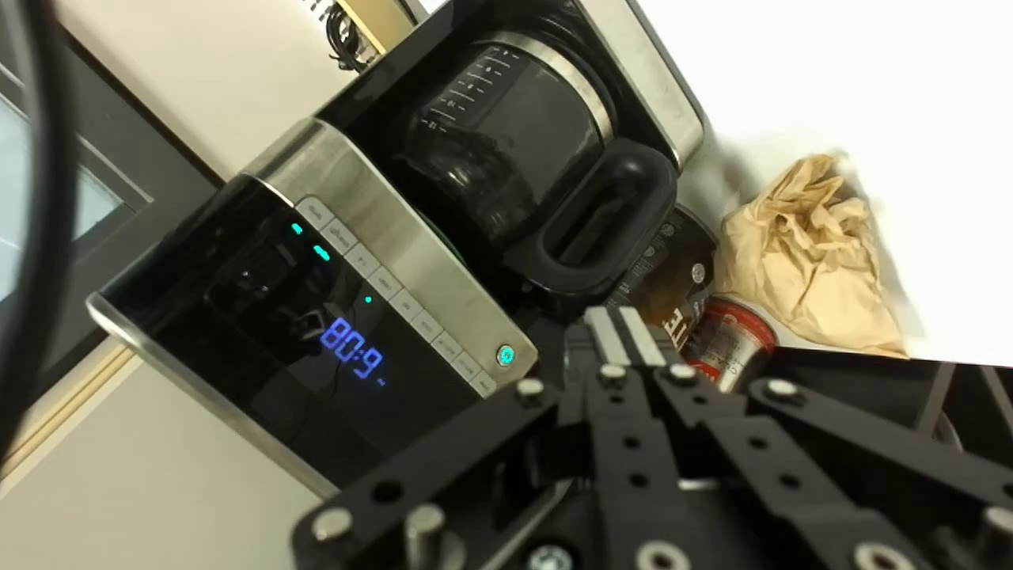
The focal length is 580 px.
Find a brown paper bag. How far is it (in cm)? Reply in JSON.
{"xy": [796, 262], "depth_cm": 40.3}
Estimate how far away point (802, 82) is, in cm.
35.7
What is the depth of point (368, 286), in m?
0.30
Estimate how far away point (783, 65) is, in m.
0.36
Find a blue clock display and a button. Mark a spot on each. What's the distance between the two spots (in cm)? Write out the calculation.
Blue clock display: pixel (343, 339), depth ≈ 30.3 cm
Button: pixel (311, 207), depth ≈ 28.7 cm
Offset across the image ≈ 6.8 cm
Depth offset = 30.3 − 28.7 = 1.6 cm
Total distance = √(offset across the image² + depth offset²) = √(6.8² + 1.6²) = 7.0 cm
